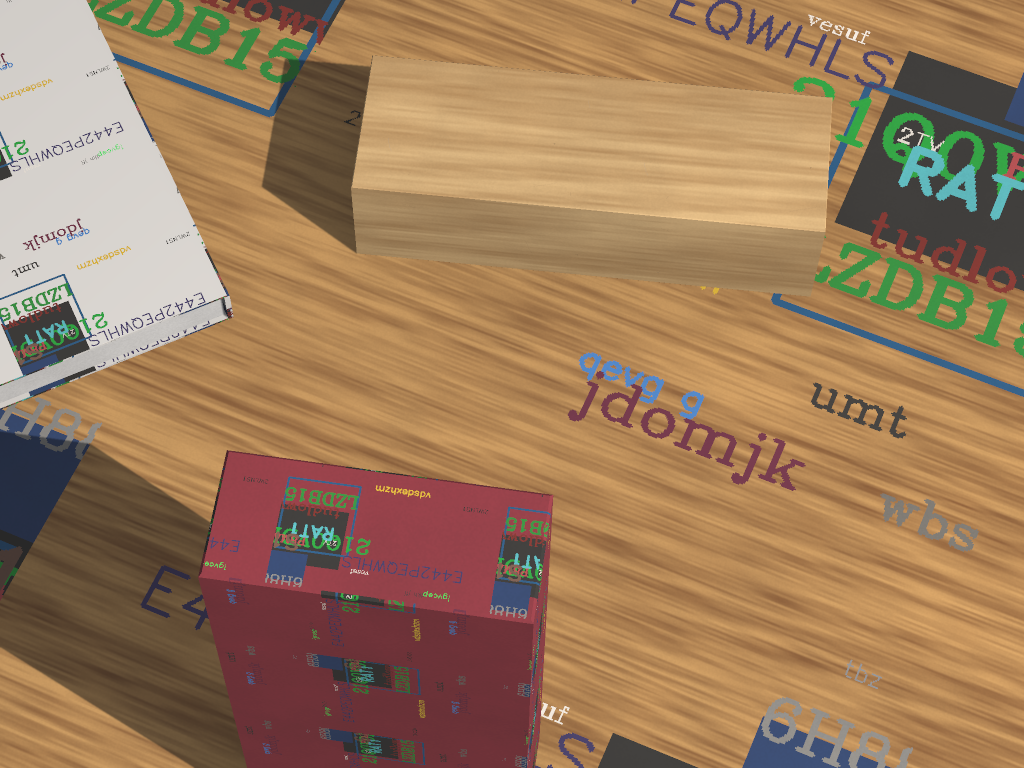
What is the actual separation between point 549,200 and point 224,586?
26.4 centimetres

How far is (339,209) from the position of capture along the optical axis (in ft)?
2.98

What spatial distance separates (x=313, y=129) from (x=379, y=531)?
0.32 metres

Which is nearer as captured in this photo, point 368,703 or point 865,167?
point 368,703

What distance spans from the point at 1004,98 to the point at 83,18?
352 mm

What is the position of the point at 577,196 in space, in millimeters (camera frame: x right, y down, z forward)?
(23, -66, 859)

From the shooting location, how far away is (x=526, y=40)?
94.6cm

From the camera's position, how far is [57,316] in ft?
2.85

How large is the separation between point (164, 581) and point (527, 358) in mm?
152

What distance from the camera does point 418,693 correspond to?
2.252 feet

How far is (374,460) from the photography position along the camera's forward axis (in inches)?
33.86

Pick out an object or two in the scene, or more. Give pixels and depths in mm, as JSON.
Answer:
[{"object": "box", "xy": [377, 615], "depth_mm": 640}]

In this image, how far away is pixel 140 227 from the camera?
0.89m

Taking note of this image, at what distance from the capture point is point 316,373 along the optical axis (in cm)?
87.6

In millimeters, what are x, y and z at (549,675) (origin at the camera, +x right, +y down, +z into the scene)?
(13, 98, 823)

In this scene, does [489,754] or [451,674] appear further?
[489,754]

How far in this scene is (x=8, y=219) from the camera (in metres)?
0.89

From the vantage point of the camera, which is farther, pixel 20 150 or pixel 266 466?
pixel 20 150
